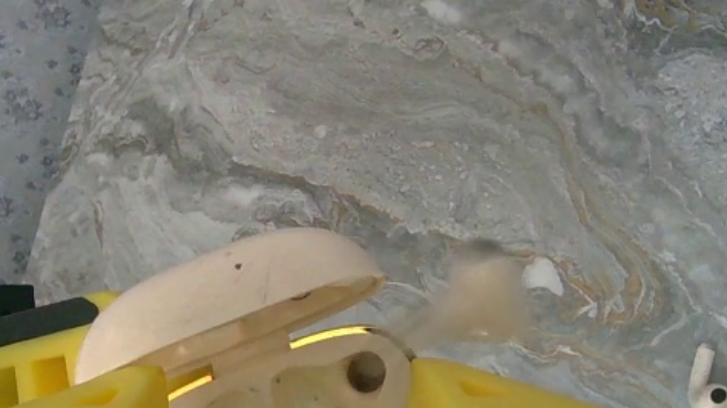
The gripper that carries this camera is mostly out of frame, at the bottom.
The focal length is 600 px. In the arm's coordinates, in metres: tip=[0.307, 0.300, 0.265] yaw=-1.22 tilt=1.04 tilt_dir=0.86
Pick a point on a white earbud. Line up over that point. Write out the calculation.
White earbud: at (713, 402)
Where the gripper would land: (637, 403)
Offset right in the image ≈ 0.029 m
Offset up in the image ≈ 0.000 m
Image right, in the arm's axes = (cos(yaw), sin(yaw)) = (cos(-1.22), sin(-1.22)) = (0.344, -0.939)
Image up, in the arm's axes = (-sin(yaw), cos(yaw)) = (0.939, 0.344)
Move = offset right × image right + offset up × image up = 0.029 × (0.344, -0.939) + 0.000 × (0.939, 0.344) = (0.010, -0.027) m
New position = tip + move = (0.307, 0.300) + (0.010, -0.027) = (0.317, 0.273) m
Distance to move = √(0.010² + (-0.027)²) = 0.029 m
Lined up to begin with (within 0.02 m)? 0.029 ≥ 0.02, so no
